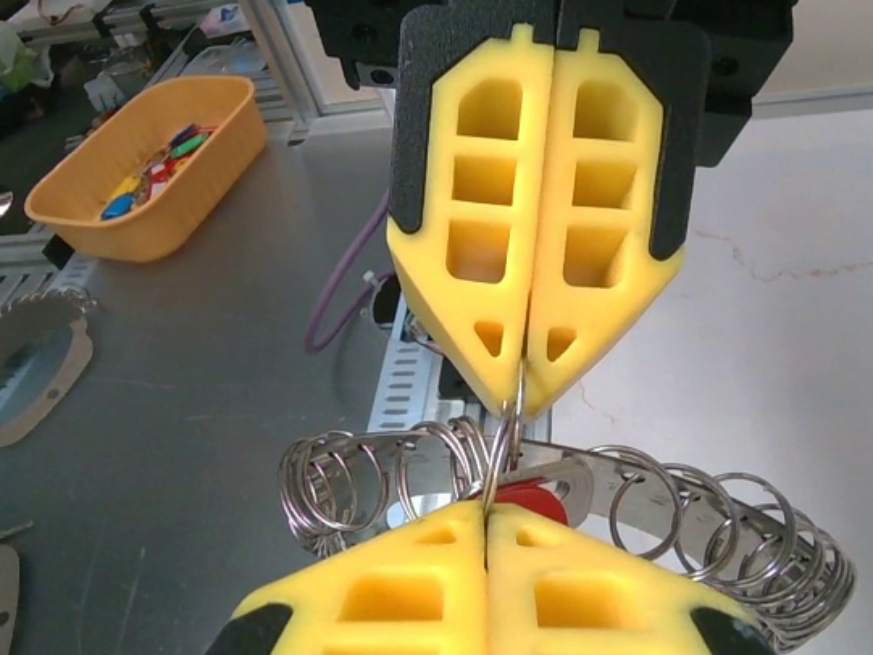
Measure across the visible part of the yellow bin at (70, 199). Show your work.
True span ≈ 24.6 cm
Edge pixels: (74, 246), (251, 84)
Span in the image = √((251 - 74)² + (246 - 84)²) = 240 px
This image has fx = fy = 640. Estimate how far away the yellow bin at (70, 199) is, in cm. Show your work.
Distance from the camera = focal length · true span / span in the image = 640 · 24.6 / 240 = 65.6 cm
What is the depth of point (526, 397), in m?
0.107
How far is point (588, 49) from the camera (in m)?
0.106
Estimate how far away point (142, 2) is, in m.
1.060
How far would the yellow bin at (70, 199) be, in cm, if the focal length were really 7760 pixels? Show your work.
Distance from the camera = focal length · true span / span in the image = 7760 · 24.6 / 240 = 795.4 cm
